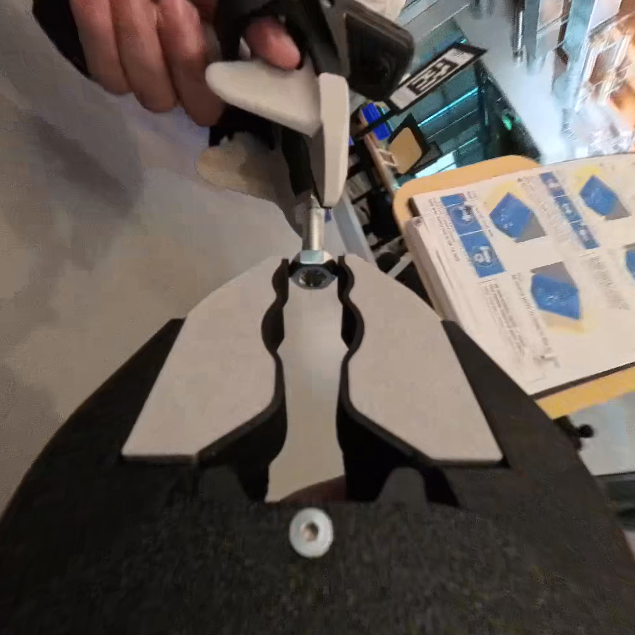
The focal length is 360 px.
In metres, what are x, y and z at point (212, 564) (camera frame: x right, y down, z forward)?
(-0.014, 0.032, 0.049)

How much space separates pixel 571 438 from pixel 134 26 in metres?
4.212

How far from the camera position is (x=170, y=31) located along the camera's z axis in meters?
0.144

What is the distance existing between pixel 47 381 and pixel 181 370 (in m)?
0.105

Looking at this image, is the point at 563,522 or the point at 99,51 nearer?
the point at 563,522

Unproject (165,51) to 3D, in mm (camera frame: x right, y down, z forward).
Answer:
(-69, -122, 151)

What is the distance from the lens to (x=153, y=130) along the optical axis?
26.9 centimetres

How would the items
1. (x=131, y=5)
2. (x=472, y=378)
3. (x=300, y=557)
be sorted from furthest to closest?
(x=131, y=5)
(x=472, y=378)
(x=300, y=557)

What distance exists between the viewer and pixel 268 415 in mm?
72

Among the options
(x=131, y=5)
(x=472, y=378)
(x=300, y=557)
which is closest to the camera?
(x=300, y=557)

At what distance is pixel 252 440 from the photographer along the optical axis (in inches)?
2.78

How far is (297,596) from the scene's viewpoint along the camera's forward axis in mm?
47

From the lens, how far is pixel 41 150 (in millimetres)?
179

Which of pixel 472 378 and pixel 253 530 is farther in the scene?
pixel 472 378

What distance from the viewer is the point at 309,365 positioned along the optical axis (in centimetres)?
34.1

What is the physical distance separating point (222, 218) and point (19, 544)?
0.286 m

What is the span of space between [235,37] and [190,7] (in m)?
0.028

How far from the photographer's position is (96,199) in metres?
0.199

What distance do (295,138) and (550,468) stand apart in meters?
0.179

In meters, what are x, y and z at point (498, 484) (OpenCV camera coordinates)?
(0.030, 0.027, 0.062)

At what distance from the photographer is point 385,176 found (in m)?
2.596
